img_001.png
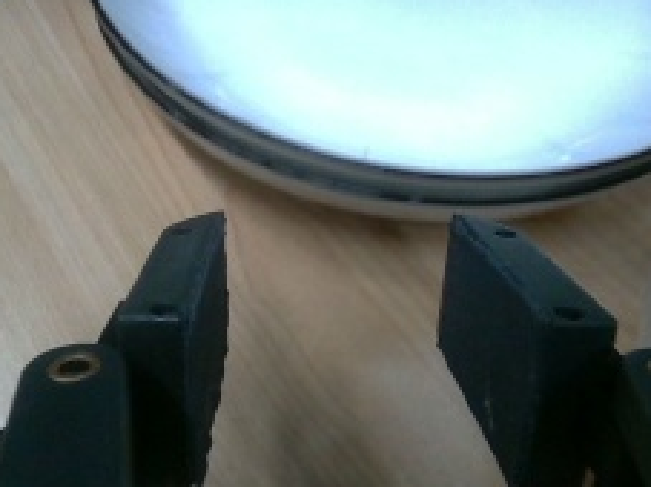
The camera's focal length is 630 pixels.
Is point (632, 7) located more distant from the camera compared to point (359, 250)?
Yes
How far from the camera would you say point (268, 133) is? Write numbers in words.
One hundred twenty-two millimetres
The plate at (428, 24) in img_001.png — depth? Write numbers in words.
One hundred ninety-four millimetres
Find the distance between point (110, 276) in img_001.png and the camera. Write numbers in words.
One hundred forty-seven millimetres
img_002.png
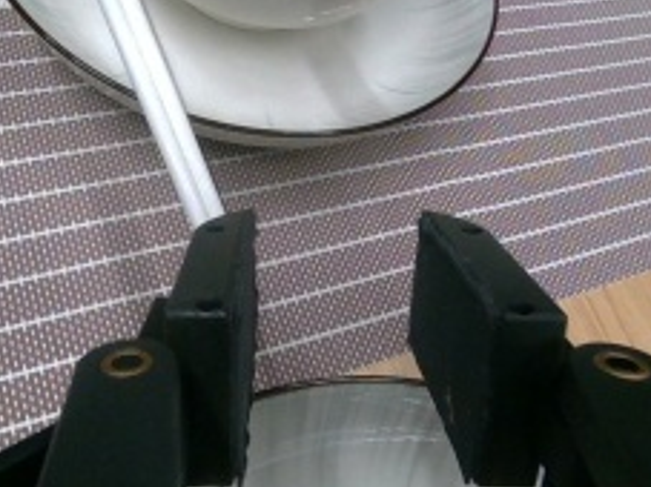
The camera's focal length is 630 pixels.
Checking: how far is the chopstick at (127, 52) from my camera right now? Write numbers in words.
One hundred fifty-eight millimetres
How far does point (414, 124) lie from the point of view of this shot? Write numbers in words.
Two hundred thirty-one millimetres
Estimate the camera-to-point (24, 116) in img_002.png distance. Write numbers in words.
One hundred eighty-six millimetres
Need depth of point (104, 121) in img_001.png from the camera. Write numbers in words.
One hundred seventy-five millimetres
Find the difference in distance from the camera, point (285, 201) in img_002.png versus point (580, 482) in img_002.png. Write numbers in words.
One hundred twenty-nine millimetres
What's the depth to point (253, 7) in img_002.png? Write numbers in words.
One hundred seventy-six millimetres
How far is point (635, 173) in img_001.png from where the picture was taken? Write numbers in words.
One hundred thirty-one millimetres
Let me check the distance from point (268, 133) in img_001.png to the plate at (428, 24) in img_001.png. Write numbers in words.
Ninety-five millimetres
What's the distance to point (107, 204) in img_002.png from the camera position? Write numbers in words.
One hundred eighty millimetres
